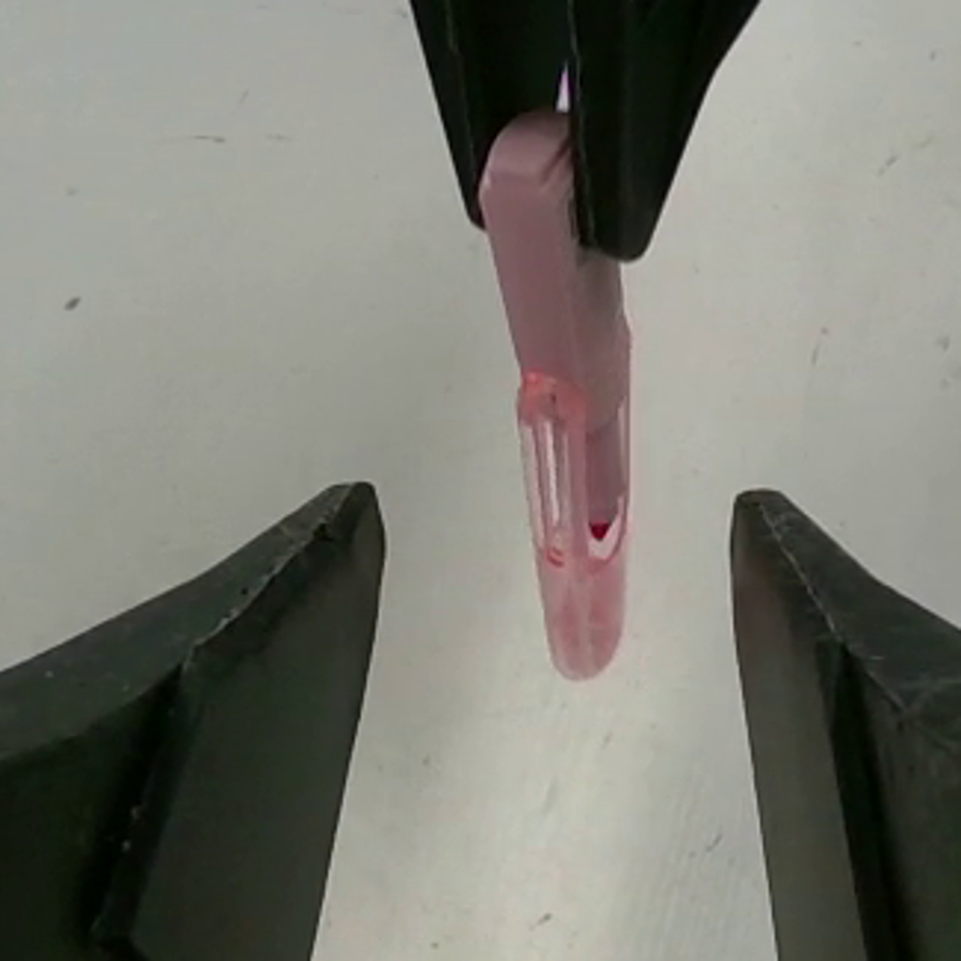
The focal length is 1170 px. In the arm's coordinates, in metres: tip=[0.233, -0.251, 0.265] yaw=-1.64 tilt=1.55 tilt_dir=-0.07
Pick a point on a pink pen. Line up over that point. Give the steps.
Pink pen: at (560, 285)
Where the gripper would land: (644, 952)
Error right in the picture ~ 0.001 m
Error up in the picture ~ 0.034 m
Picture right, in the arm's axes = (cos(yaw), sin(yaw)) = (cos(-1.64), sin(-1.64)) = (-0.069, -0.998)
Picture up, in the arm's axes = (-sin(yaw), cos(yaw)) = (0.998, -0.069)
Move = error right * picture right + error up * picture up = 0.001 * (-0.069, -0.998) + 0.034 * (0.998, -0.069) = (0.034, -0.003) m
Target = tip + move = (0.233, -0.251) + (0.034, -0.003) = (0.267, -0.254) m
Distance to move = sqrt(0.034**2 + (-0.003)**2) = 0.034 m
Lined up already (within 0.02 m)? 0.034 >= 0.02, so no
